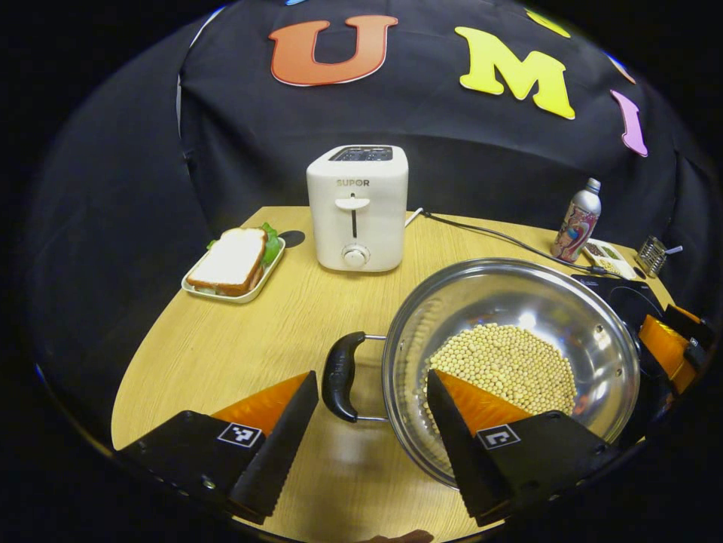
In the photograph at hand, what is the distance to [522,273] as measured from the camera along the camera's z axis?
0.21 metres

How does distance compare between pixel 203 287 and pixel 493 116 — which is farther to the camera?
pixel 493 116

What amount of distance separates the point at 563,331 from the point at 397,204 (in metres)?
0.26

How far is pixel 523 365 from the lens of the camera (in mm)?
190

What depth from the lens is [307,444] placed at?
0.14 metres

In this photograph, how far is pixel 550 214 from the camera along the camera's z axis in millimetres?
518

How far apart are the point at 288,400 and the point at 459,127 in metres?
0.60

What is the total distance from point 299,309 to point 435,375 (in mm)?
179

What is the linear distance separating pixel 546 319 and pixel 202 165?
0.77 m

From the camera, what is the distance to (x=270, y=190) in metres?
0.54

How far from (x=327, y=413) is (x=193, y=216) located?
1.991 feet

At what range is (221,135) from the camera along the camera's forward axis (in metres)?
0.42

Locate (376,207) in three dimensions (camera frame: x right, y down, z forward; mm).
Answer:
(15, -79, 251)

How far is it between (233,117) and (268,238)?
0.40 m

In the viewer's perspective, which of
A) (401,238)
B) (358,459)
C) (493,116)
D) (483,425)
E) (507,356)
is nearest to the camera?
(483,425)

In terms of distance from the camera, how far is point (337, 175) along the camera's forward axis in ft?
0.76

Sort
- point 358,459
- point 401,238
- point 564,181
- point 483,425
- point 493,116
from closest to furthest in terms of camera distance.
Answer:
1. point 483,425
2. point 358,459
3. point 401,238
4. point 493,116
5. point 564,181

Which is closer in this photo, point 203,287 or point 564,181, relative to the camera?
point 203,287

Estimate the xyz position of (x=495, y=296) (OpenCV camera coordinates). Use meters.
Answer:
(0.142, 0.029, 0.228)

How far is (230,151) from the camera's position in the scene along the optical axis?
458 millimetres

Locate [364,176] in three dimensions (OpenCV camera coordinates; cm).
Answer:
(0.2, -11.0, 23.0)

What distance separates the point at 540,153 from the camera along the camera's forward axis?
41.6 centimetres
